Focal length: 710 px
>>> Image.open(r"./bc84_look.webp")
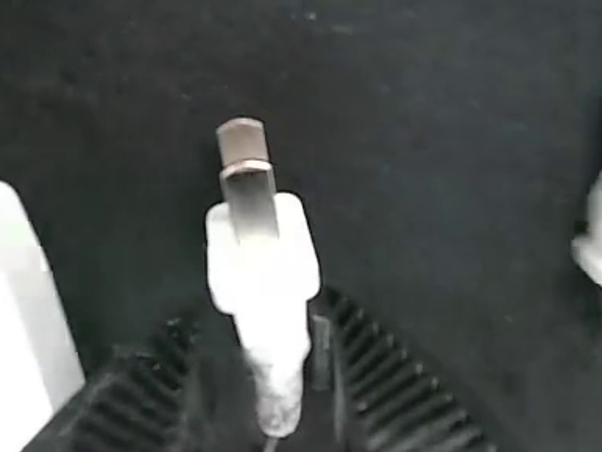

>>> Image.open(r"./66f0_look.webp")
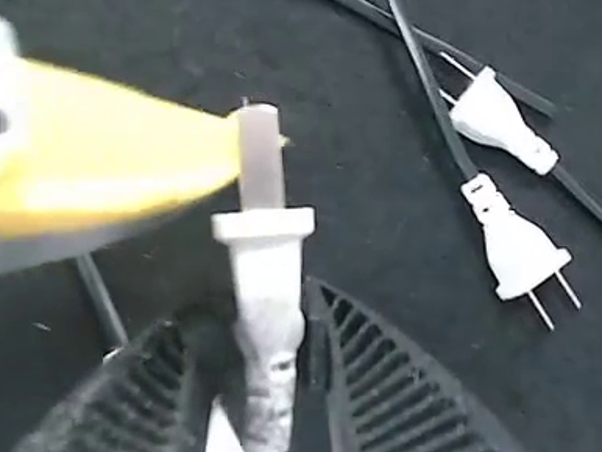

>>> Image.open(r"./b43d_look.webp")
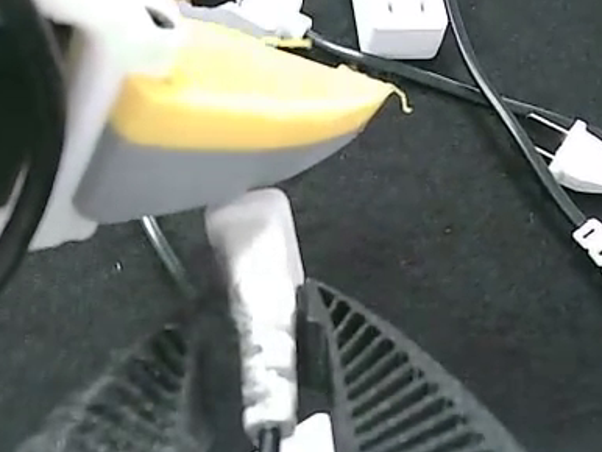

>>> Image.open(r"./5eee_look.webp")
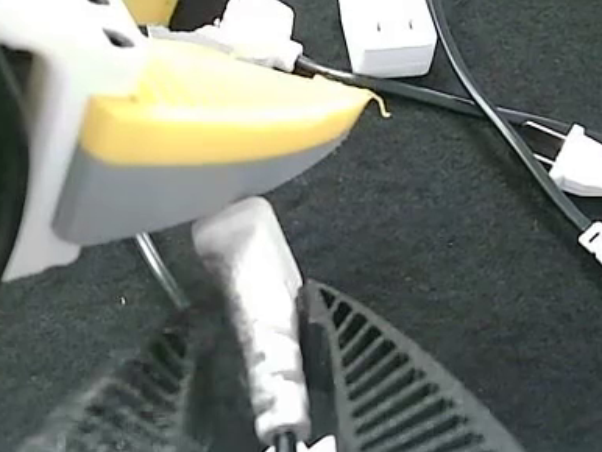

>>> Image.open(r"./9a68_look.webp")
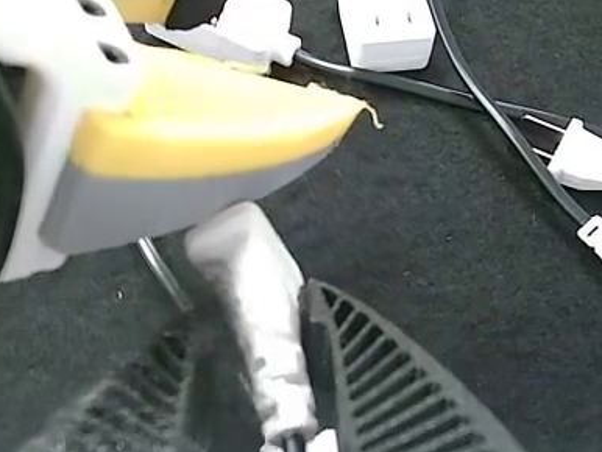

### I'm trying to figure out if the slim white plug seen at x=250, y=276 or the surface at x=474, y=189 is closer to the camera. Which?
the slim white plug seen at x=250, y=276

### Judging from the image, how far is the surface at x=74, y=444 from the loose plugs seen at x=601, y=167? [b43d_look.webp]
about 19.9 cm

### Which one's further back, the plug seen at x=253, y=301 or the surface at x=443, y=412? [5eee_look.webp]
the plug seen at x=253, y=301

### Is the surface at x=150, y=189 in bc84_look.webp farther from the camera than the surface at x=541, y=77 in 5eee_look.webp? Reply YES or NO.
NO

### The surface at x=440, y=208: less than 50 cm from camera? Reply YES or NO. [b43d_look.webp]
YES

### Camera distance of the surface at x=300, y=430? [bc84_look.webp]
about 14.4 cm

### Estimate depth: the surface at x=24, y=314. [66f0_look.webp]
about 19.1 cm

